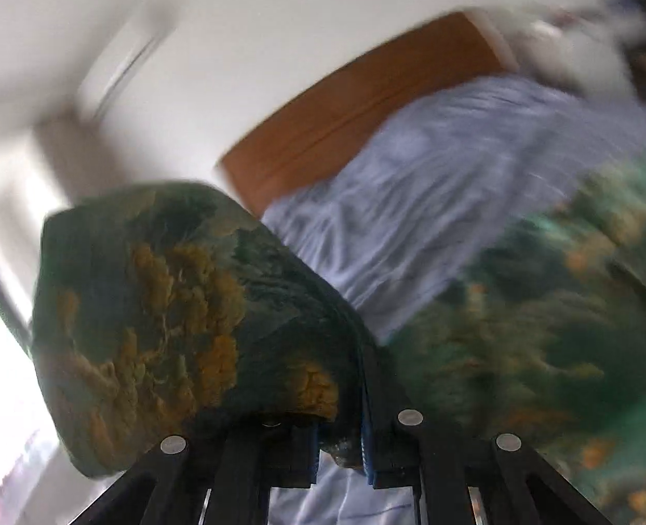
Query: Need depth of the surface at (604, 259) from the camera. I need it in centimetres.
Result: 26.0 centimetres, roughly.
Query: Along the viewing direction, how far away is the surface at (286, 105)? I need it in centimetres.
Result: Maybe 169.5 centimetres.
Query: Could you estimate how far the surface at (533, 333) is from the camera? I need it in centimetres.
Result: I'd estimate 25.9 centimetres.
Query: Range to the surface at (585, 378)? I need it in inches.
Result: That's 7.1 inches.
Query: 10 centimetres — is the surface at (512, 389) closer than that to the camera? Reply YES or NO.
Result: NO
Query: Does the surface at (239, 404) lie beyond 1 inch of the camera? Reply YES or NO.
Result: YES
